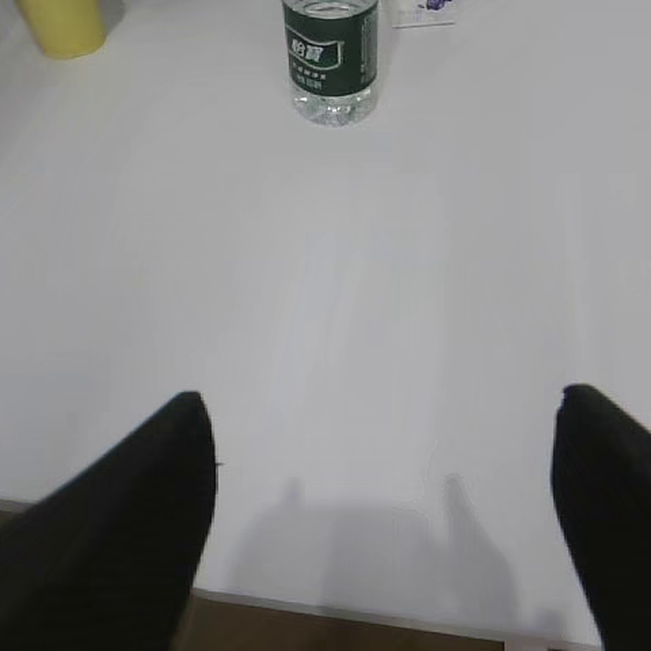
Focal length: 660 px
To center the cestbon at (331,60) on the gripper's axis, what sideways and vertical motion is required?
left: 27 millimeters; up: 40 millimeters
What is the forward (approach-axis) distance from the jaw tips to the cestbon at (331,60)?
316 millimeters
